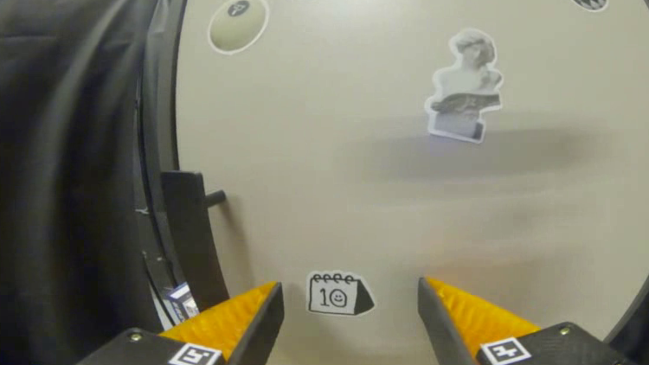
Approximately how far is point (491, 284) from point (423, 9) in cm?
16.1

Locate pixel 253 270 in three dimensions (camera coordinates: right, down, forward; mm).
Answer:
(-44, 60, 160)

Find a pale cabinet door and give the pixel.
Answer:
(416, 198)

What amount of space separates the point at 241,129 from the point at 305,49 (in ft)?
0.197

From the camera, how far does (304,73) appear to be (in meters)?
0.134

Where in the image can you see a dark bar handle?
(193, 233)

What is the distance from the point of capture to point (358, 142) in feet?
0.424

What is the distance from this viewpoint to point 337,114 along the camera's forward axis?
0.131 meters

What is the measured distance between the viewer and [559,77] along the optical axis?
91 mm

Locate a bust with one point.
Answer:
[465,86]

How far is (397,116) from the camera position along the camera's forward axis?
121mm

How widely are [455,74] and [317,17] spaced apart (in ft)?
0.265

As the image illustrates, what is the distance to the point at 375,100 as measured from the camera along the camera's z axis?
12.4 cm

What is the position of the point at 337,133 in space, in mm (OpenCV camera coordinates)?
(6, -26, 132)

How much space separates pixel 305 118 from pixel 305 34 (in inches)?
2.13

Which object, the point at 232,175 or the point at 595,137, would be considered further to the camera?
the point at 232,175

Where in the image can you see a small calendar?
(337, 293)

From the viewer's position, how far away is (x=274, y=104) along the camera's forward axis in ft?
0.466

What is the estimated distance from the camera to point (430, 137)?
11.8 centimetres
